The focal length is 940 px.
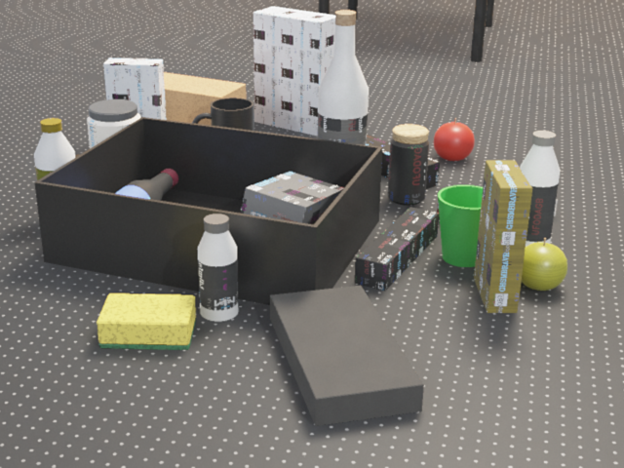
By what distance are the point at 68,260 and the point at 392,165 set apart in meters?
0.521

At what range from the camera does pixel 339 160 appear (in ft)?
4.643

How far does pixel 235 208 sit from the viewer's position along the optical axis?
1471 millimetres

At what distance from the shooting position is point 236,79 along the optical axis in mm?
2134

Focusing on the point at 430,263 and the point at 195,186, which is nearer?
the point at 430,263

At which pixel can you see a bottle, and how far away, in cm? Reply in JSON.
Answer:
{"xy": [217, 270], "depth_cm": 113.3}

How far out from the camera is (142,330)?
3.575 feet

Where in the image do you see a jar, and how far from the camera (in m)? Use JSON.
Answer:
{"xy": [408, 165], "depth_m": 1.462}

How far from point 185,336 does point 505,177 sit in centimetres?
42.8

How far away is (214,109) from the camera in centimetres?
159.5

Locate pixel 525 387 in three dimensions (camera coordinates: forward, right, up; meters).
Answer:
(1.046, 0.234, -0.169)

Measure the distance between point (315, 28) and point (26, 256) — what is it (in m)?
0.696

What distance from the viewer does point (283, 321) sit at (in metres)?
1.098

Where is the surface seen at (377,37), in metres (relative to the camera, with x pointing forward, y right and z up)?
(2.505, 0.174, 0.522)

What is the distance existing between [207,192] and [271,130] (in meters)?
0.343

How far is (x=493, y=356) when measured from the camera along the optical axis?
1.102 meters

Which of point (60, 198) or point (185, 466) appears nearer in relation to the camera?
point (185, 466)

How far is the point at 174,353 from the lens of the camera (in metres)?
1.095

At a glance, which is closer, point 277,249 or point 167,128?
point 277,249

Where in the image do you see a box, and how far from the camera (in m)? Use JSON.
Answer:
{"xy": [502, 236], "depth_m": 1.146}
